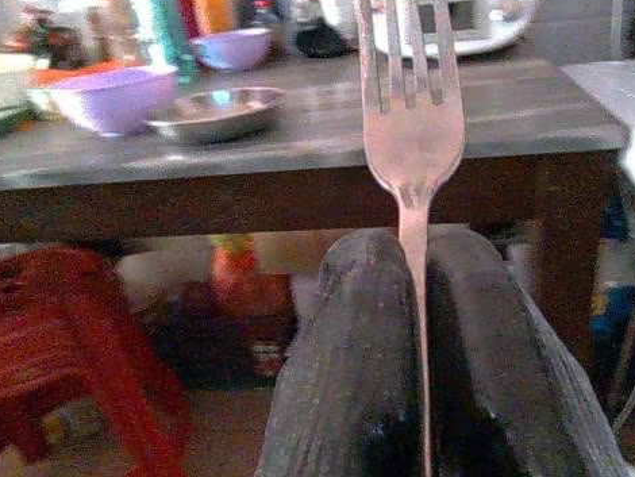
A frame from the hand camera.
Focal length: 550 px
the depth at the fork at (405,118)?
4.8 in
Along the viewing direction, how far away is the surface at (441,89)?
4.9 in
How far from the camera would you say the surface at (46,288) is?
36.8 in
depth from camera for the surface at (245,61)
39.4 in
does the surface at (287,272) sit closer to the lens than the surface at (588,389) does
nope
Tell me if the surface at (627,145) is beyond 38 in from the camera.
nope
